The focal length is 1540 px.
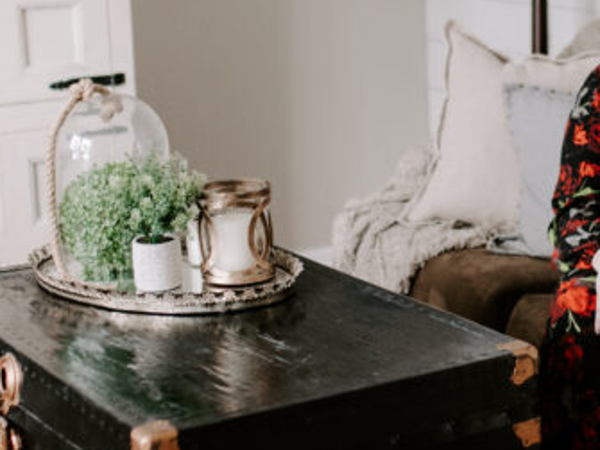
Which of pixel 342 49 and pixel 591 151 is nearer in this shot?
pixel 591 151

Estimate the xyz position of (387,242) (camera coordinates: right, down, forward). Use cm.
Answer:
(19, 4, 334)

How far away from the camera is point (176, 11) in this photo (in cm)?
447

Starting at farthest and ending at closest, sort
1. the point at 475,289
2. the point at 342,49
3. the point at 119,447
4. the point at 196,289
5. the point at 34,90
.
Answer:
the point at 342,49, the point at 34,90, the point at 475,289, the point at 196,289, the point at 119,447

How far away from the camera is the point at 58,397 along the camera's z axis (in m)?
2.15

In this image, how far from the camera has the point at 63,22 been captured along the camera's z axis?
387 cm

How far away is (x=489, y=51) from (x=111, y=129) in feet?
3.66

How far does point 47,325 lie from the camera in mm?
2402

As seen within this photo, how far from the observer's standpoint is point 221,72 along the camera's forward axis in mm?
4571

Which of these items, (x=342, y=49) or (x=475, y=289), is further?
(x=342, y=49)

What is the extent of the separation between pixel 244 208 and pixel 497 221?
0.97 metres

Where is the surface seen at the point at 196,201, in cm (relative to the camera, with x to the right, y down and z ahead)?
(-16, -4, 249)

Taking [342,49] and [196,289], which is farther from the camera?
[342,49]

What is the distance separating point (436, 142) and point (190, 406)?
1654 mm

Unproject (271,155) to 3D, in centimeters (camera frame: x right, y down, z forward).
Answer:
(-8, -21, 471)

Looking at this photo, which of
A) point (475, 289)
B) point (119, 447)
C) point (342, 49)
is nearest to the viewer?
point (119, 447)

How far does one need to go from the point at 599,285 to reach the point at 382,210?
104cm

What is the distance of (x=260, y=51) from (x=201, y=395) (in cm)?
269

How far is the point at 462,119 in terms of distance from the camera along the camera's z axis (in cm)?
339

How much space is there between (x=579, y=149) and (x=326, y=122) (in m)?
2.13

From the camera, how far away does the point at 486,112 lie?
3343 millimetres

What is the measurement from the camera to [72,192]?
2.55 m

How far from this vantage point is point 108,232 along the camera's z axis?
2497mm
